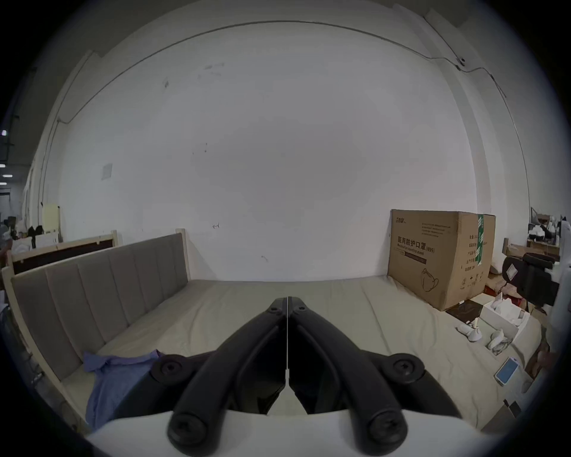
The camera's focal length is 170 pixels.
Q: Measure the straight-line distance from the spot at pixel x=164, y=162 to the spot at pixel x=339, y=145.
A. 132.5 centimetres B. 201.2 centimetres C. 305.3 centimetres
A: A.
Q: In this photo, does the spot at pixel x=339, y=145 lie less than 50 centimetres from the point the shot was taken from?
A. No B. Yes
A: A.
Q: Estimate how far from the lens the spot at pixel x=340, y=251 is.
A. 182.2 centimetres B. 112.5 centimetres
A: B.
